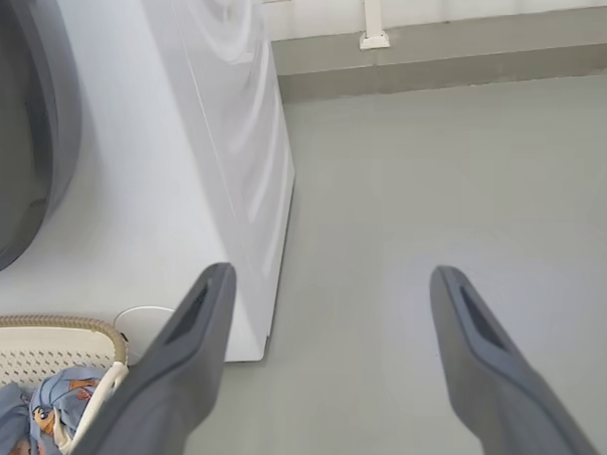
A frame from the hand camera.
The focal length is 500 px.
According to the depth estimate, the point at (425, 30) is 1213 mm from the camera.
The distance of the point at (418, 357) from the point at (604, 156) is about 525 mm.
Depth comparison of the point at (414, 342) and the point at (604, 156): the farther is the point at (604, 156).
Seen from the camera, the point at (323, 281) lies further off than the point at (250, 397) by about 123 mm.
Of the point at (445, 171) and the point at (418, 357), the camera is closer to the point at (418, 357).
